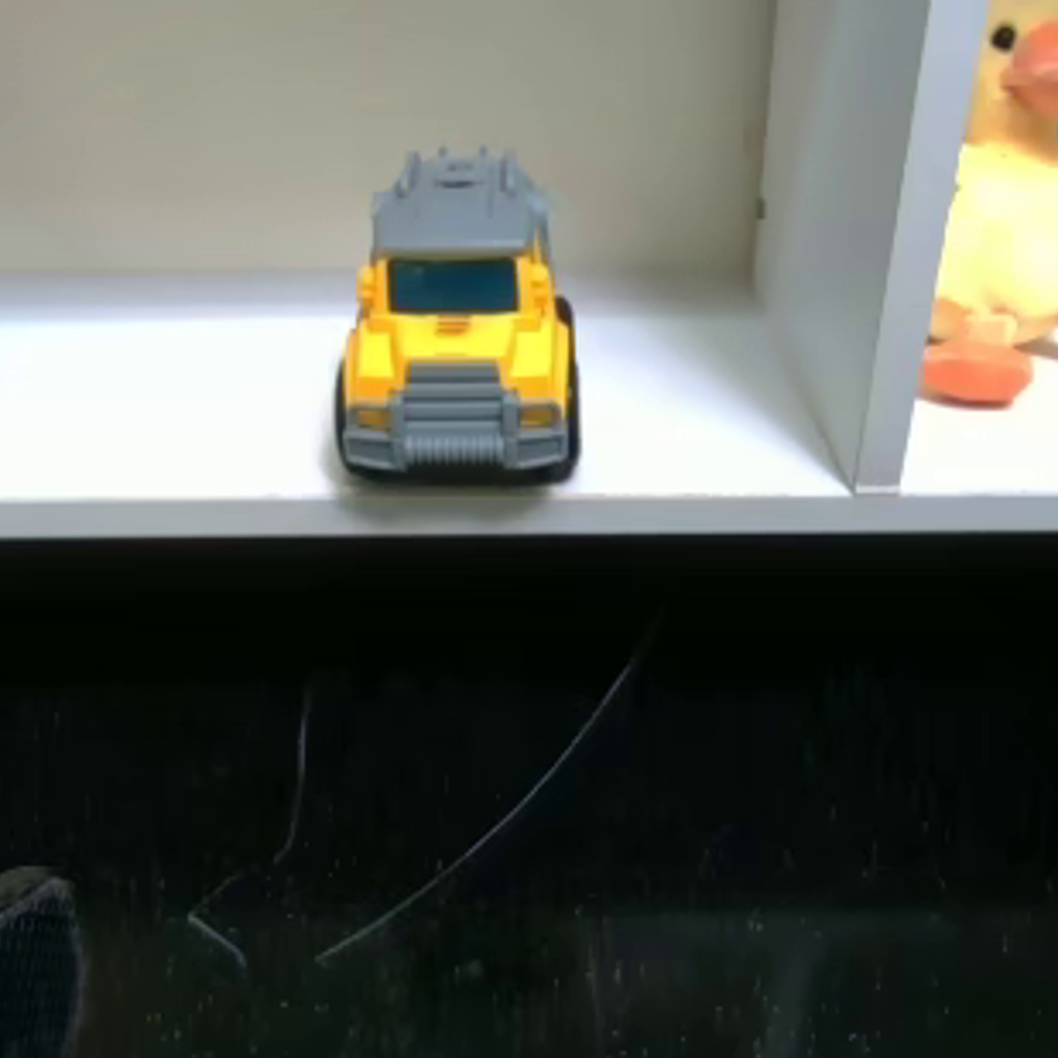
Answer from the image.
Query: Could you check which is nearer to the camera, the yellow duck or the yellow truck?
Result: yellow truck
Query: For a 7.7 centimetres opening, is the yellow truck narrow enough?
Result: yes
